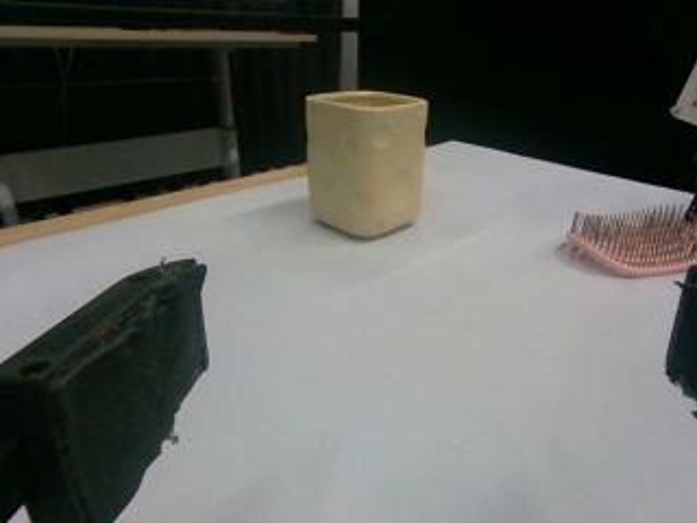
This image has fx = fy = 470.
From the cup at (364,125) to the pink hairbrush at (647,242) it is 252 mm.
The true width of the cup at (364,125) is 98 mm.
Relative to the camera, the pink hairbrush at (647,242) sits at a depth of 392 mm.
